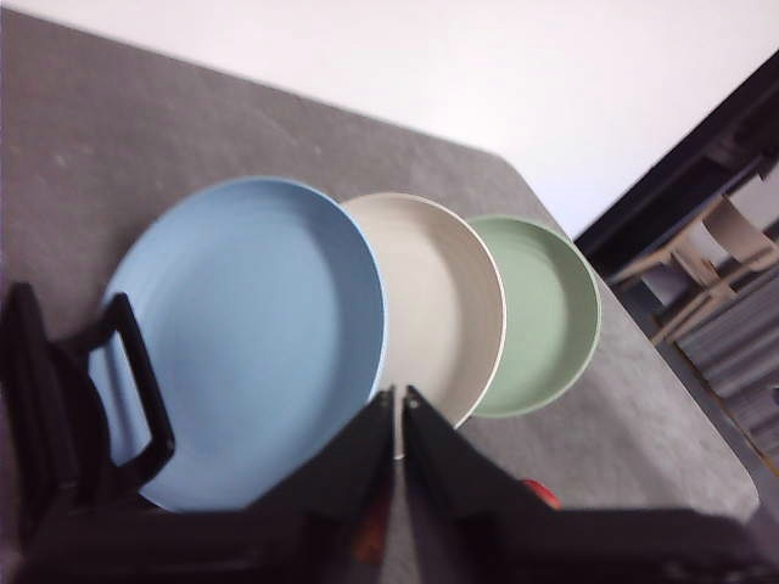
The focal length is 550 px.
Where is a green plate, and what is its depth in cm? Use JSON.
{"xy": [553, 301], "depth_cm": 52.6}
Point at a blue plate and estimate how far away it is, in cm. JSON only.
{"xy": [252, 285], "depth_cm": 36.2}
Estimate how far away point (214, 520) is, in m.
0.06
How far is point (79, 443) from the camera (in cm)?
32.5
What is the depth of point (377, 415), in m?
0.11
